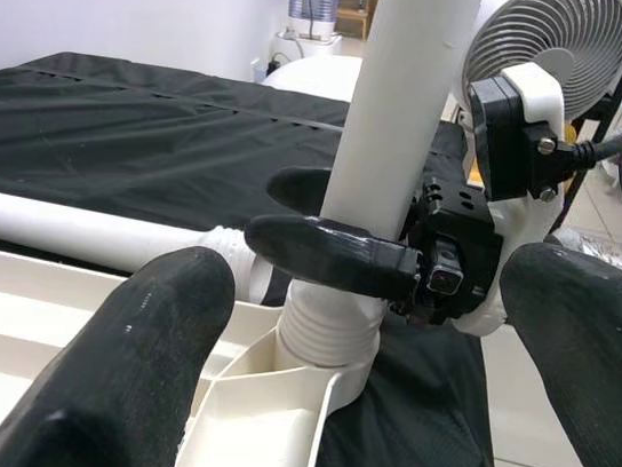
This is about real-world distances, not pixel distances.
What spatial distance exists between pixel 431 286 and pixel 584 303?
127 mm

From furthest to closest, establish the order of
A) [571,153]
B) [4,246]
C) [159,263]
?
[4,246] → [571,153] → [159,263]

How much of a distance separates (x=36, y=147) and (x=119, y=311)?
45.4 centimetres

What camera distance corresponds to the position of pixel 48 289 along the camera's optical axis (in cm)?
26.5

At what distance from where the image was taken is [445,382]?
0.272 metres

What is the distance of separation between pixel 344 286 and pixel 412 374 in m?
0.106

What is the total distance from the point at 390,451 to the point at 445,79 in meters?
0.181

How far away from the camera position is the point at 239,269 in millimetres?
273

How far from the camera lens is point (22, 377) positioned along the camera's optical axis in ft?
0.755

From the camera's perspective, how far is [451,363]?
0.926 feet

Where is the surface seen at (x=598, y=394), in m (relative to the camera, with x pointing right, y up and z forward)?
(0.044, -0.025, 0.068)

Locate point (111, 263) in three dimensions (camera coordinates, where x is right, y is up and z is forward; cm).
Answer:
(-13.5, -2.0, 31.2)

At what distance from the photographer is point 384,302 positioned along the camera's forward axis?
234mm

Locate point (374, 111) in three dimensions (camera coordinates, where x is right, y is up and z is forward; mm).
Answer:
(27, 52, 192)

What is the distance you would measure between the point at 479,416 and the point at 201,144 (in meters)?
0.380

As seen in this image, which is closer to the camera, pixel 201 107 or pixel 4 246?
pixel 4 246

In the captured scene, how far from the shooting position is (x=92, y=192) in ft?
1.249

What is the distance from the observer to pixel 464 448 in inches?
9.39

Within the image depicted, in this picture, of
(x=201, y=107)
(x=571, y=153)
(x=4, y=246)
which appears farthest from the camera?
(x=201, y=107)

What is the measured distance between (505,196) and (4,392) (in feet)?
0.817

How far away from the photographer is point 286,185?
0.852ft

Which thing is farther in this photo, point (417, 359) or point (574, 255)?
point (417, 359)
